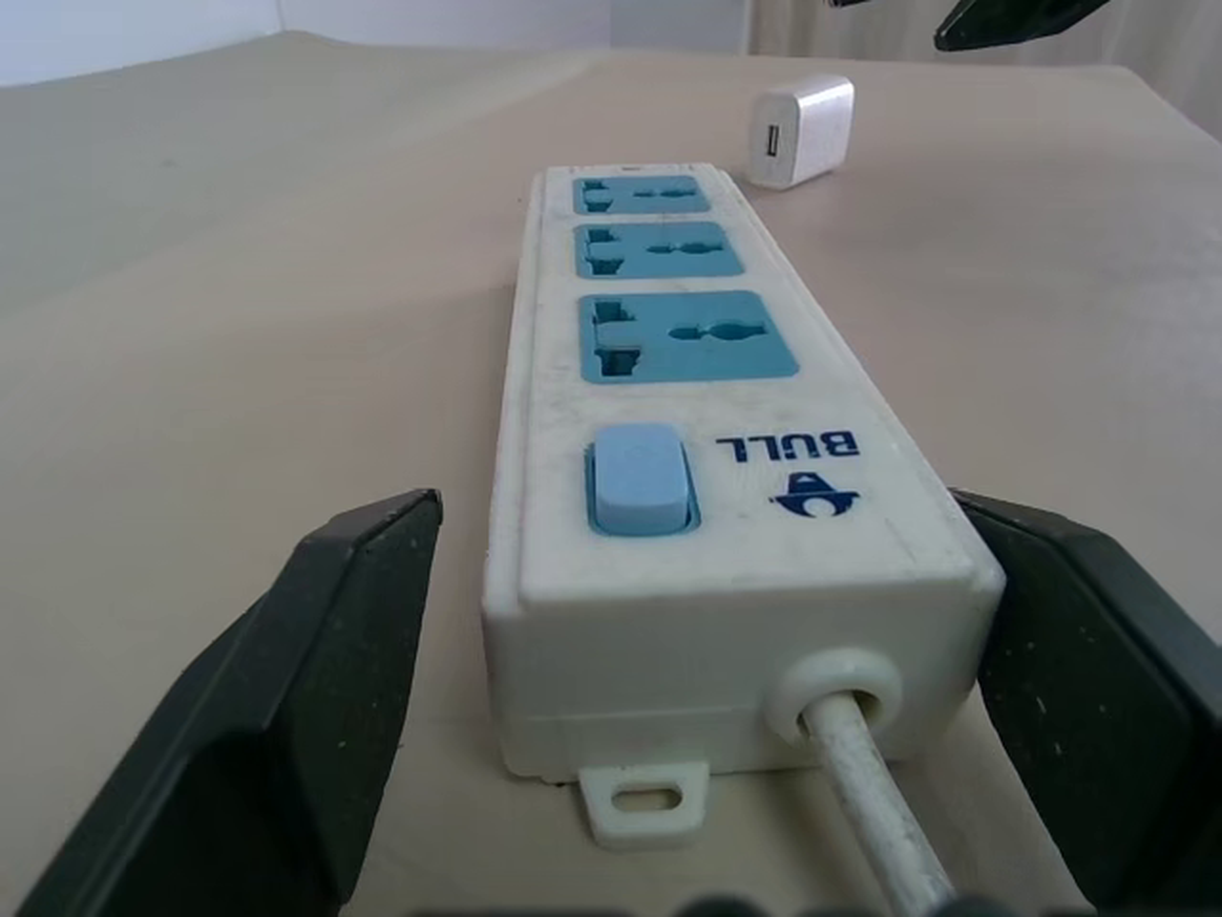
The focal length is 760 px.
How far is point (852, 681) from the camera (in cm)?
8.1
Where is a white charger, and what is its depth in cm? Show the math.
Position in the image: (800, 132)
Opposite edges: (798, 183), (803, 84)
Size in the image = √((803 − 798)² + (183 − 84)²) = 99 px
True size ≈ 3.5 cm
Depth = focal length × true size / size in the image = 760 × 3.5 / 99 = 26.9 cm
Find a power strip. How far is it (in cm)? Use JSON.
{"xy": [718, 556], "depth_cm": 7.9}
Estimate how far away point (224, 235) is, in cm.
26.8
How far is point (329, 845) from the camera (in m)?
0.07
